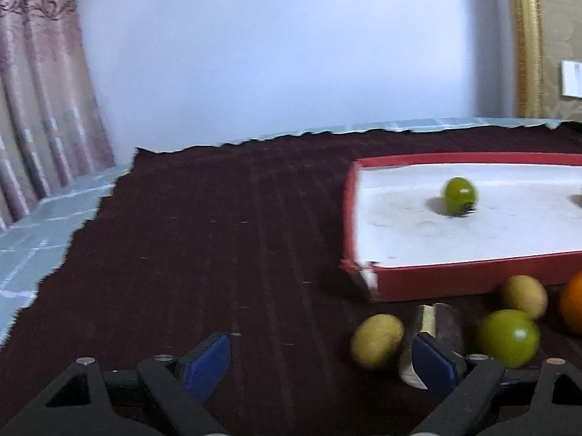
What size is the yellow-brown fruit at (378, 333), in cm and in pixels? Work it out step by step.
True span ≈ 3.2 cm
Edge pixels: (367, 369), (385, 313)
Span in pixels = √((385 − 367)² + (369 − 313)²) = 59 px
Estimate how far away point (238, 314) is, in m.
0.238
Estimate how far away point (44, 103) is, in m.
0.736
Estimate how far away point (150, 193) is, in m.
0.471
